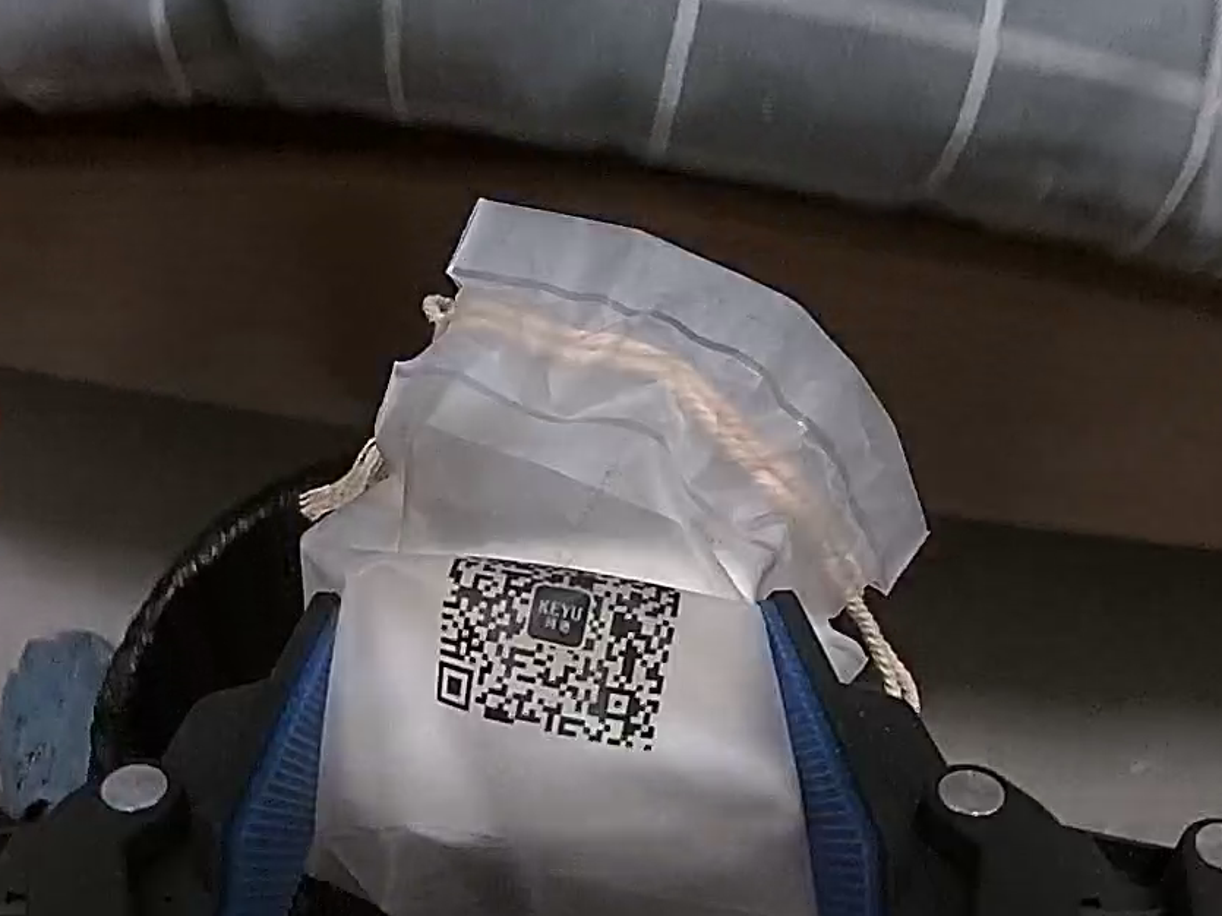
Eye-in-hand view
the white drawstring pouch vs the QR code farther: the white drawstring pouch
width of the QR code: 1.0 in
